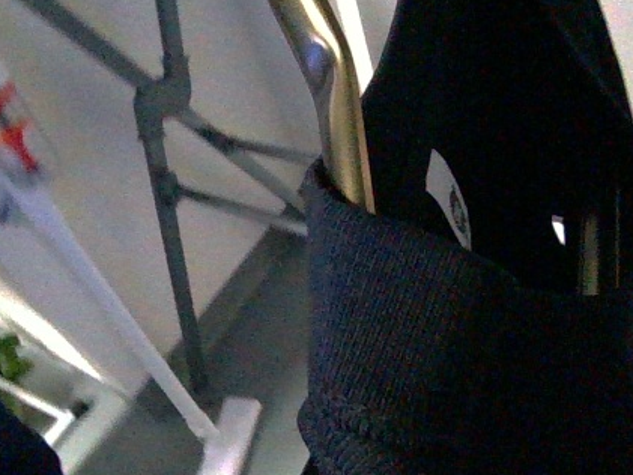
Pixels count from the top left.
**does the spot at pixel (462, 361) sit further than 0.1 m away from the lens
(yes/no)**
no

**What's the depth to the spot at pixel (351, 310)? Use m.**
0.069

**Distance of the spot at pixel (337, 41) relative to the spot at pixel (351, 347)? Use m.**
0.041

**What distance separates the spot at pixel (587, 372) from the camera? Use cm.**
11.2

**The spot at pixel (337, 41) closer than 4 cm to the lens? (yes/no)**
no

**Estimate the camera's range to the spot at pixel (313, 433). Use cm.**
7.0

